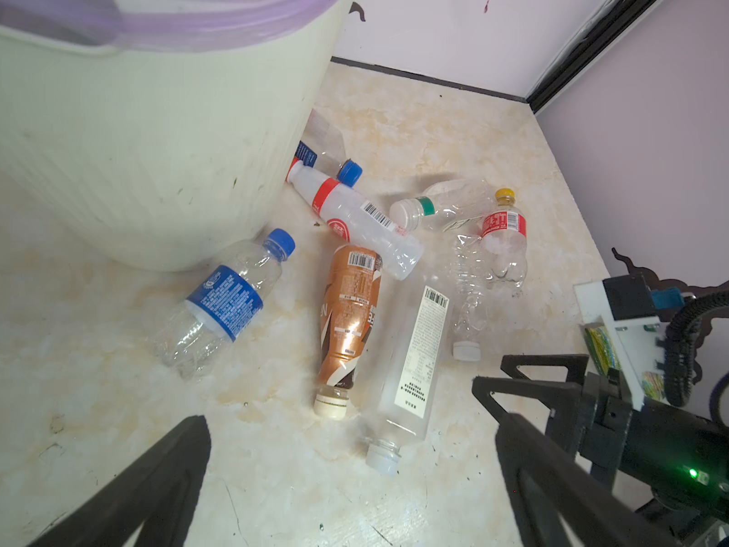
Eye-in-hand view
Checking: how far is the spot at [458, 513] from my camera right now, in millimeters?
About 344 millimeters.
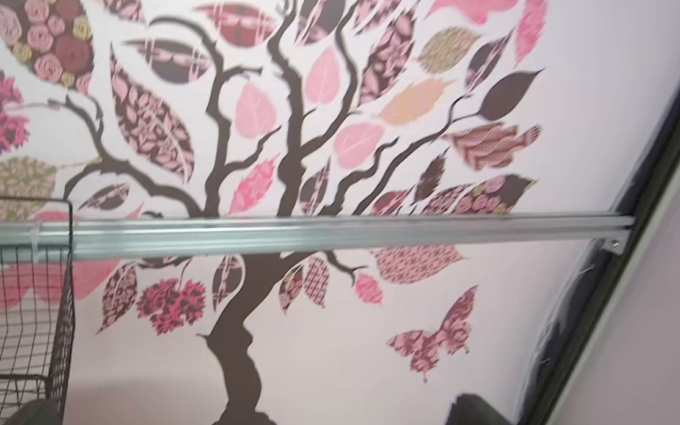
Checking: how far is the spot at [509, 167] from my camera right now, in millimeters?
About 642 millimeters.
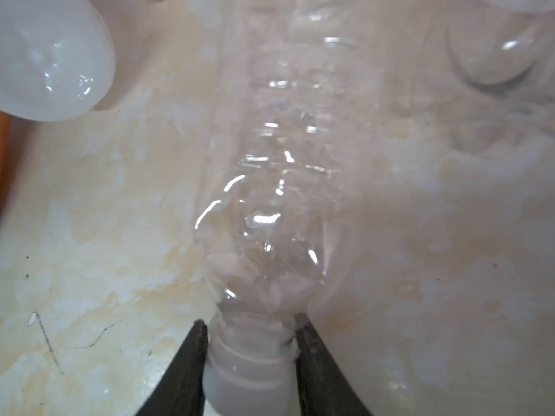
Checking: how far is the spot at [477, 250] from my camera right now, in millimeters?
About 103 millimeters.
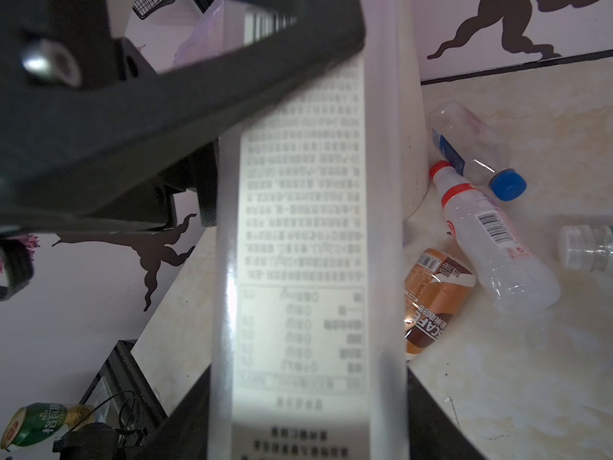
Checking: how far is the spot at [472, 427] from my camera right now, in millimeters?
About 251 millimeters.
